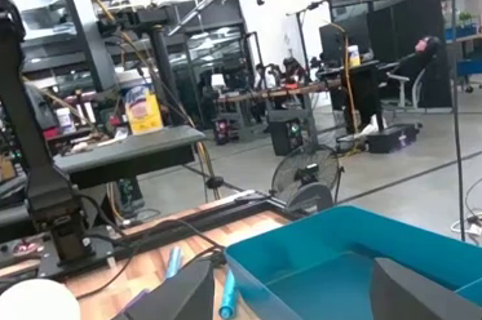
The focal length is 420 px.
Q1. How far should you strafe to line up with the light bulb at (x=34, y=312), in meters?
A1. Just about 0.163 m to the left.

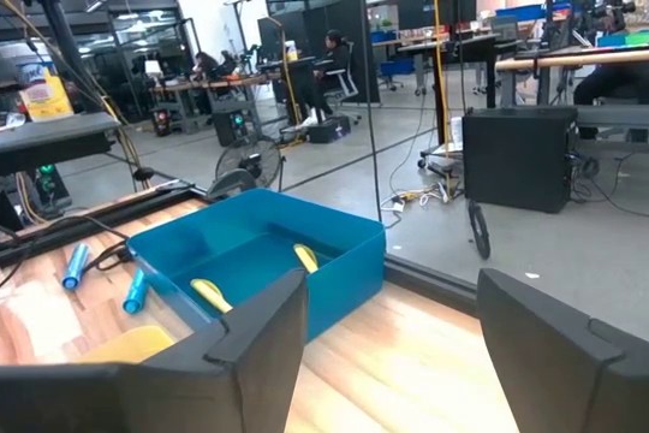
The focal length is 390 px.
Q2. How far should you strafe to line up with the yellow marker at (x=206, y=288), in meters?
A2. Just about 0.177 m to the left.

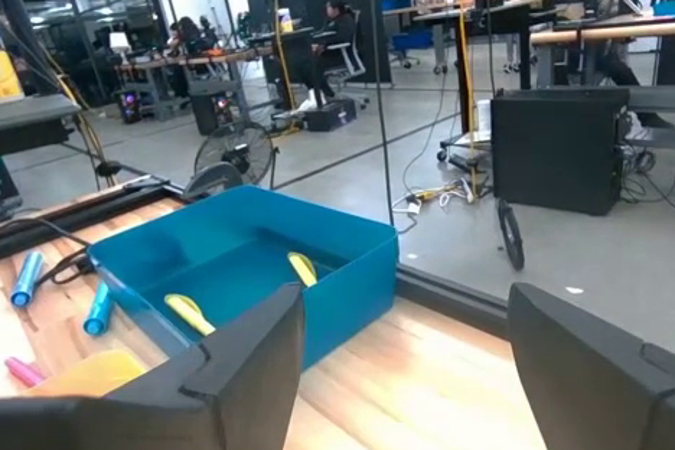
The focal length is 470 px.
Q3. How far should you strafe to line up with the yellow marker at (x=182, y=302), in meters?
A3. Just about 0.179 m to the left.

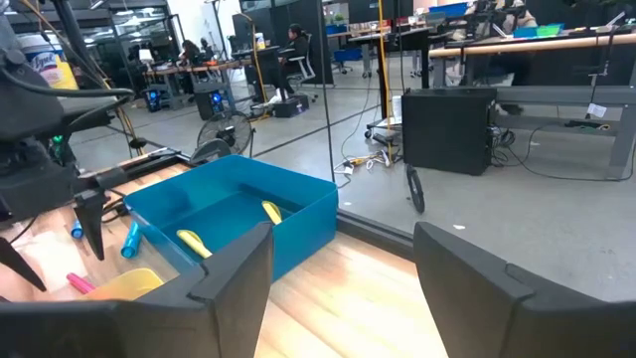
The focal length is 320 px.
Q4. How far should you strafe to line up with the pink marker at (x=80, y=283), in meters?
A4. Just about 0.292 m to the left.

